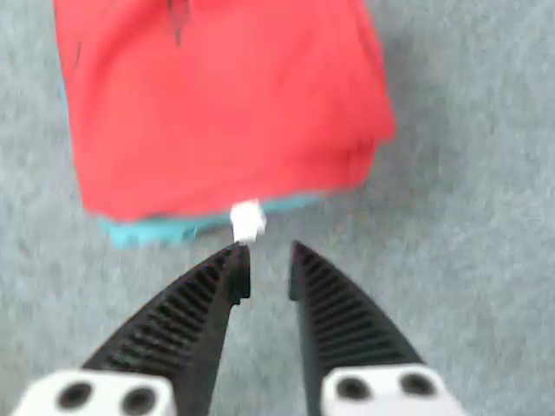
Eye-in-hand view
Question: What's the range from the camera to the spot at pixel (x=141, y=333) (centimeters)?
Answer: 9.2 centimetres

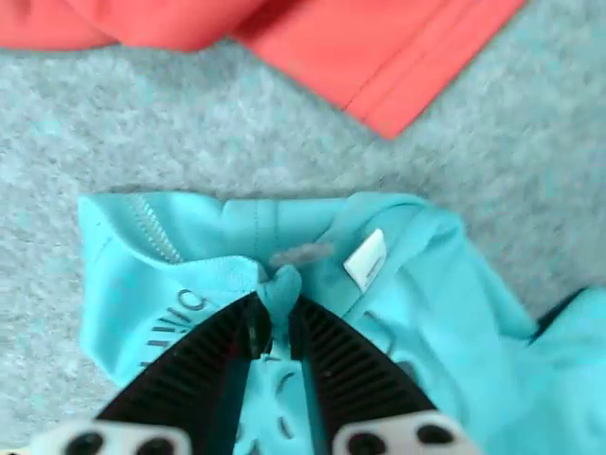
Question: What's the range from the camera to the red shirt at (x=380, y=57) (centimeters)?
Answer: 13.1 centimetres

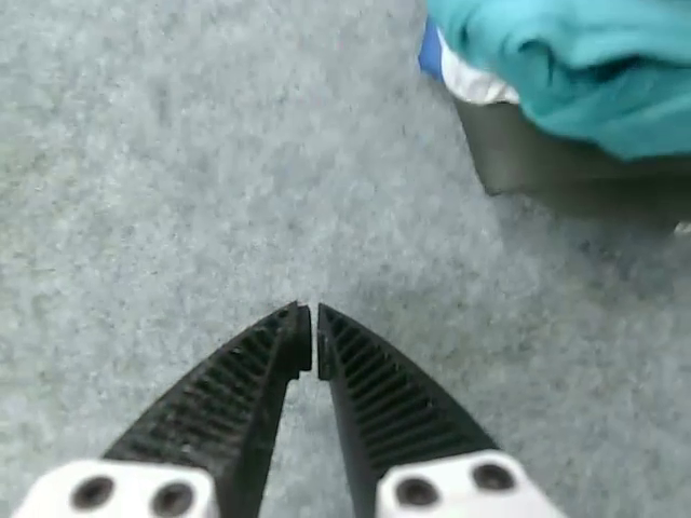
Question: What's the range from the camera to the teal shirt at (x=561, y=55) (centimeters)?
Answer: 9.0 centimetres

